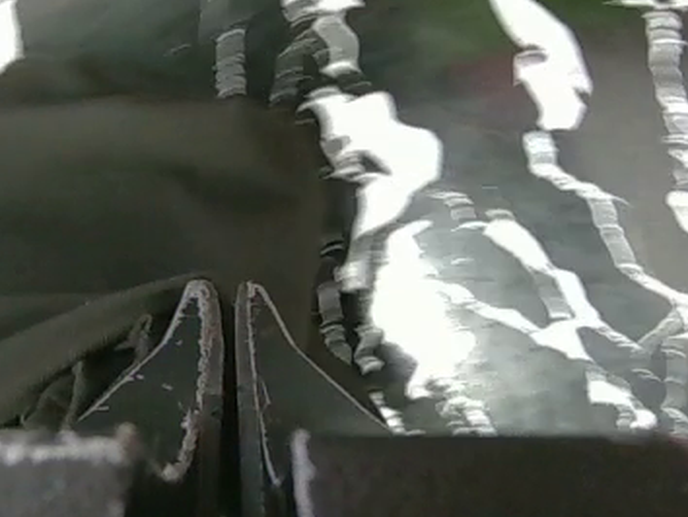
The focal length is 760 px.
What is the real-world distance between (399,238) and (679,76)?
0.090m

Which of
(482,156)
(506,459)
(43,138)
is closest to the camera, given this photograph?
(506,459)

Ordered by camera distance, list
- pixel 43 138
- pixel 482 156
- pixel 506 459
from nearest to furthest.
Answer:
pixel 506 459 < pixel 43 138 < pixel 482 156

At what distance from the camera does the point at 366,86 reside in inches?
8.65

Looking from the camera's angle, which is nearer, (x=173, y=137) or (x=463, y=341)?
(x=173, y=137)

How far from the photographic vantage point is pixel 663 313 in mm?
232

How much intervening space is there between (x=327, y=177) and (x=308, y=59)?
3.5 centimetres

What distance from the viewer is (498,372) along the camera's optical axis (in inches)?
9.17

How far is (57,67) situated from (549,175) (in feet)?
0.482

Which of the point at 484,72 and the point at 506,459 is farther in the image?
the point at 484,72

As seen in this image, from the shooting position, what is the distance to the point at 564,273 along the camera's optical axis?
0.753ft

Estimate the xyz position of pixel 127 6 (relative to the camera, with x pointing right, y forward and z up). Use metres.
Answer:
(-0.064, 0.214, 0.074)

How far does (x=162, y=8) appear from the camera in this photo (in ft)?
0.704

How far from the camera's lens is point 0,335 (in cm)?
19.4

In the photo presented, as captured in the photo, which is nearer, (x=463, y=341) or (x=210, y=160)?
(x=210, y=160)

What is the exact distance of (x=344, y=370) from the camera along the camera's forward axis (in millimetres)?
231

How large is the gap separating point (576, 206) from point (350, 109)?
2.75 inches

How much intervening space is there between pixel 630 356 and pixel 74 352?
0.514 ft

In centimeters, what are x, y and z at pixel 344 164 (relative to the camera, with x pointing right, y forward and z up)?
(0.0, 22.3, 2.8)

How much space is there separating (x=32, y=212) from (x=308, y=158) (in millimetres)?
80

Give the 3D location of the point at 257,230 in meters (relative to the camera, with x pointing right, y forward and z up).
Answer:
(-0.024, 0.209, 0.008)

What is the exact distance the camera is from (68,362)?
19.0cm

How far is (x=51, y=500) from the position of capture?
1.51 inches
